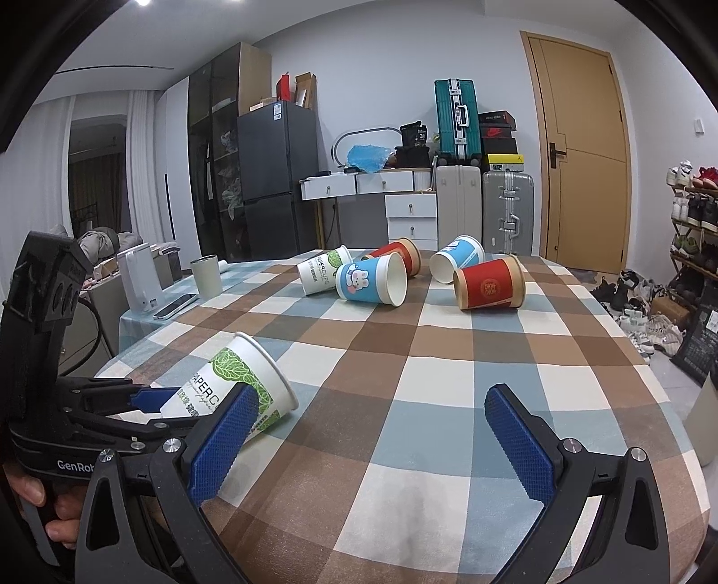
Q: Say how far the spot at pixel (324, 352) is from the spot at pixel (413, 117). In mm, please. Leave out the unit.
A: 2276
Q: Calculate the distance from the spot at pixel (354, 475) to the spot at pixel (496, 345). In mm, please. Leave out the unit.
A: 200
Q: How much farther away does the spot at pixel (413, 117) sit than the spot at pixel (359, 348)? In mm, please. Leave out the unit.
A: 1546
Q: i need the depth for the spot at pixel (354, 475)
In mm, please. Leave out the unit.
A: 150
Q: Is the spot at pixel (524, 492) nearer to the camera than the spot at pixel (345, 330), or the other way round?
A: spot at pixel (524, 492)
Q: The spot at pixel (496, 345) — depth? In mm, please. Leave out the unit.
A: 272
